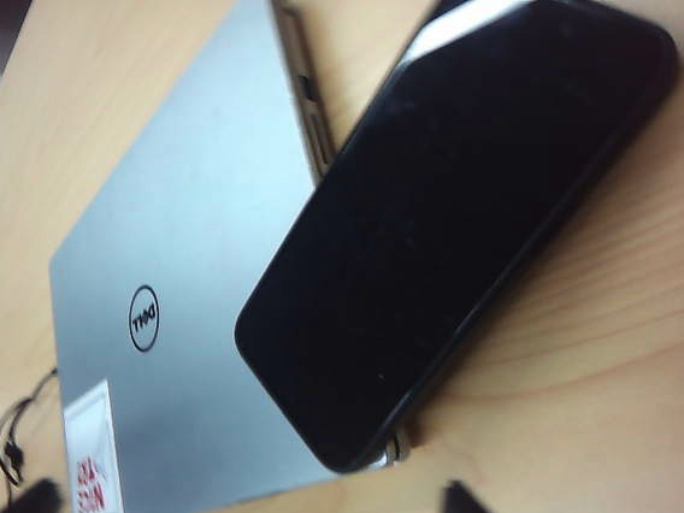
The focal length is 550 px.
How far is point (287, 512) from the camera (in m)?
0.253
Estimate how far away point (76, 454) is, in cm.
40.1
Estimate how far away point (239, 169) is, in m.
0.263
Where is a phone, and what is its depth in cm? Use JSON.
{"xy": [506, 107], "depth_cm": 16.4}
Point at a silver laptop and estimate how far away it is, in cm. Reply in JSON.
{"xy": [176, 434], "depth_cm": 29.4}
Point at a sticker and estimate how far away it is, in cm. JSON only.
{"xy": [94, 469], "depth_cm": 37.4}
